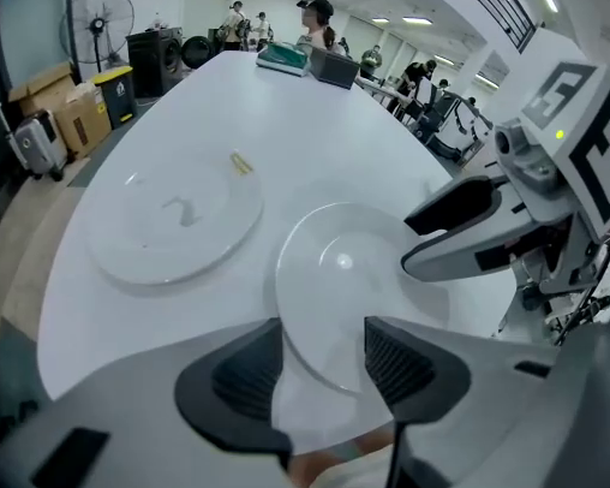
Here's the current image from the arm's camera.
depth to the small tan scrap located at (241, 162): 17.6 cm
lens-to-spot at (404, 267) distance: 13.4 cm
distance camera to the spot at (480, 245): 8.0 cm
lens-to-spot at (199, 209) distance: 13.8 cm
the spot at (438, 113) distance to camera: 193.1 cm
